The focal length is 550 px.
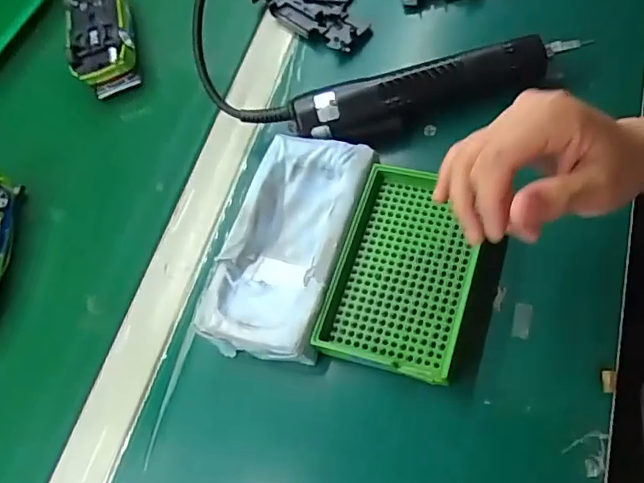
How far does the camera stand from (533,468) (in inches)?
12.28

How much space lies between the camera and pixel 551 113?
0.242 m

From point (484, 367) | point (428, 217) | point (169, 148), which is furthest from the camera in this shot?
point (169, 148)

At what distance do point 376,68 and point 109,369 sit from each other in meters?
0.331

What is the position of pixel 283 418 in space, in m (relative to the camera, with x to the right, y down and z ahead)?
(-0.022, 0.114, 0.364)

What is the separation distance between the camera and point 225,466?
0.366 m

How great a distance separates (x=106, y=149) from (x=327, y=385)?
32.9 centimetres

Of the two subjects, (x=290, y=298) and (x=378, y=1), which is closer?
(x=290, y=298)

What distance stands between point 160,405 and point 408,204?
0.709 feet

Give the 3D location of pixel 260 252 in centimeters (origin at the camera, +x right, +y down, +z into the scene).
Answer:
(-4.0, 0.8, 40.2)

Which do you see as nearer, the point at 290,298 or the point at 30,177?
the point at 290,298

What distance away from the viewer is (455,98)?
16.32 inches

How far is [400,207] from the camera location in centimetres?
39.3

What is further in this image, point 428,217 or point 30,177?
point 30,177

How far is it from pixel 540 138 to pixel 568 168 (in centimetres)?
2.5

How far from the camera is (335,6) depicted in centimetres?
50.9

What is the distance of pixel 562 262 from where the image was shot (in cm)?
34.4

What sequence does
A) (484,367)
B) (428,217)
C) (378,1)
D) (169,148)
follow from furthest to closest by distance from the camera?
(169,148), (378,1), (428,217), (484,367)

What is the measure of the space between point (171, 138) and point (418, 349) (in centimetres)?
33.8

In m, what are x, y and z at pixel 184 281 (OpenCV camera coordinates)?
(-0.098, 0.030, 0.432)

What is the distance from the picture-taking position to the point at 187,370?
39.8 cm

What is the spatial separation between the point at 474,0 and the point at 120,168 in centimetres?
36.3

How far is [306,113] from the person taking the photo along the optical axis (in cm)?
42.3
